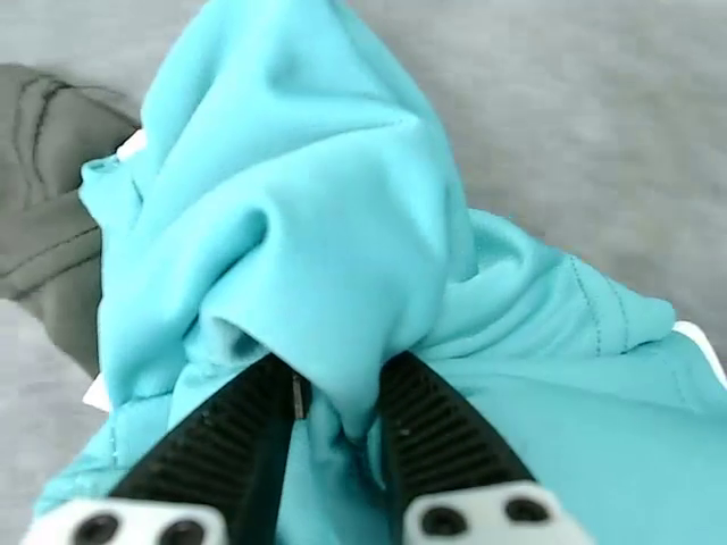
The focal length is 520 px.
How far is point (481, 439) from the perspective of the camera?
9.0cm

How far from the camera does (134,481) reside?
0.269 ft

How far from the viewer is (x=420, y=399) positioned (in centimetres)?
10.5

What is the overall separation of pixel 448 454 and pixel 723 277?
0.17 metres

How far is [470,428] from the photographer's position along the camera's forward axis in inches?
3.67

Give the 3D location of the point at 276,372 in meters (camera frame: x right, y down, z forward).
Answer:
(-0.016, 0.024, 0.115)

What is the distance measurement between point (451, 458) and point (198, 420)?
1.82 inches

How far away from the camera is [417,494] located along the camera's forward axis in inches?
3.23

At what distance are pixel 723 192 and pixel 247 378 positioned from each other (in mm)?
197

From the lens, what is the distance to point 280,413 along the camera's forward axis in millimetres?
105

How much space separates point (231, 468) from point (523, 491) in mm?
47

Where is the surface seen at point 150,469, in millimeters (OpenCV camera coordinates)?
(-33, 33, 85)

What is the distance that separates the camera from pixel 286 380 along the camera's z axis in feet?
0.37

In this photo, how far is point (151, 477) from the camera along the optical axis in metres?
0.08

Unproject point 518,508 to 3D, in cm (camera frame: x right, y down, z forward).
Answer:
(2.5, 3.5, 7.6)

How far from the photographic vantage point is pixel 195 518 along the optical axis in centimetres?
7.2
